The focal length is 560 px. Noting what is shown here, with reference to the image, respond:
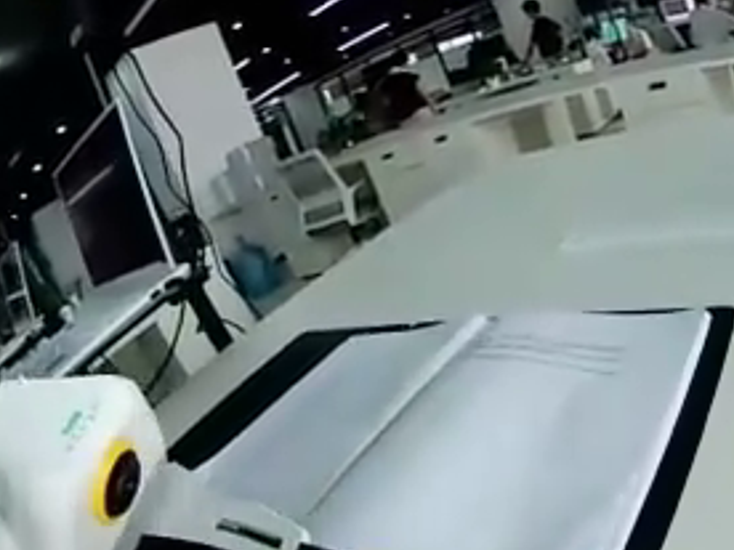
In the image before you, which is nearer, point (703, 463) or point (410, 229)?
point (703, 463)

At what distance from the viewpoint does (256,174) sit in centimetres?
392.9

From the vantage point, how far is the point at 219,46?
15.841 feet

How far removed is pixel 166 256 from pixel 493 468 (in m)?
0.544

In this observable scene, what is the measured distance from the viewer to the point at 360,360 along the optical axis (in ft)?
1.694

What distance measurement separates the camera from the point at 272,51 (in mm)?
5484

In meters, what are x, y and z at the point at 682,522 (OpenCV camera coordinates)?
(0.132, 0.104, 0.194)

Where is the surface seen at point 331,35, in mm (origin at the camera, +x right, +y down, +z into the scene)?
(-466, -2548, 5620)

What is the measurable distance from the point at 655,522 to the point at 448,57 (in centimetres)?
568.6

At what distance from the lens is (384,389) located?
43.1cm

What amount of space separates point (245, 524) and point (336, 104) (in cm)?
561.3

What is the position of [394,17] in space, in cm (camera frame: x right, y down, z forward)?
(18.9, -278.4, 561.3)

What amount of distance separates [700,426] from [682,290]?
0.163 m

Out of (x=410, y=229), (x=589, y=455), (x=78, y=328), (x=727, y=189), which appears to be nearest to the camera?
(x=589, y=455)

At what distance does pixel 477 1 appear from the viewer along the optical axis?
5488 mm

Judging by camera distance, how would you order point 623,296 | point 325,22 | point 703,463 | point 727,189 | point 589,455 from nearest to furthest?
point 703,463 < point 589,455 < point 623,296 < point 727,189 < point 325,22

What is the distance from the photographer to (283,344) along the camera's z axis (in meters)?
0.675

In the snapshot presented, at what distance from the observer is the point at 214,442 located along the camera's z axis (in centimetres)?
50.0

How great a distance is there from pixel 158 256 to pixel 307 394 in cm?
33.3

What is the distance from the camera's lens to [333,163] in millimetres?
3687

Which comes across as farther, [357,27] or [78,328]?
[357,27]

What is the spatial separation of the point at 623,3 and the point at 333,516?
5.816 metres
